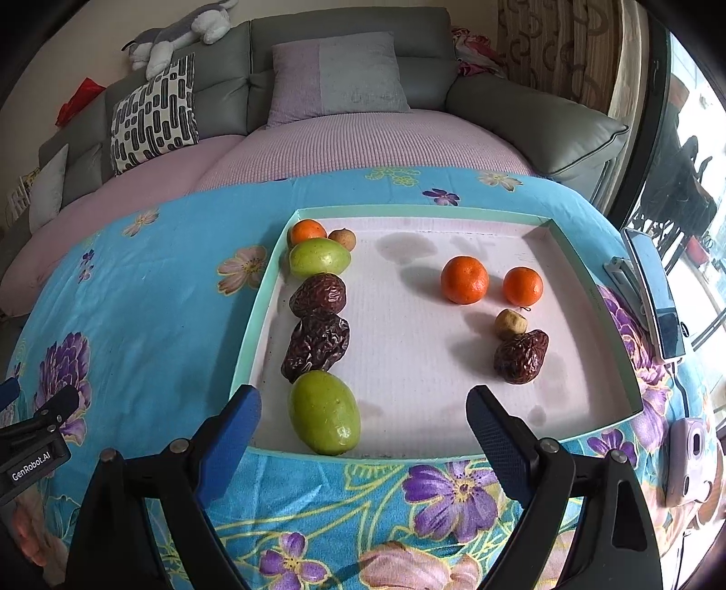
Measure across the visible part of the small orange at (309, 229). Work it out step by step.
Real size ≈ 3.4 cm
Endpoints: (288, 235), (322, 226)
Size in pixels = √((322 − 288)² + (235 − 226)²) = 35 px
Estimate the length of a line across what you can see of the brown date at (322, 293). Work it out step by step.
Real size ≈ 4.4 cm
Endpoints: (290, 297), (346, 291)
Size in pixels = √((346 − 290)² + (297 − 291)²) = 56 px
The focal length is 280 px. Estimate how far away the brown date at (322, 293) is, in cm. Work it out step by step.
Distance from the camera = focal length × real size / size in pixels = 280 × 4.4 / 56 = 22.0 cm
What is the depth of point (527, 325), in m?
0.20
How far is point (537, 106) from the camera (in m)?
0.43
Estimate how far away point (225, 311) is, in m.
0.23
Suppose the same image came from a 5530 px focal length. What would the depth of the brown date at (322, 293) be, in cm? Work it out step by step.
Distance from the camera = focal length × real size / size in pixels = 5530 × 4.4 / 56 = 434.5 cm
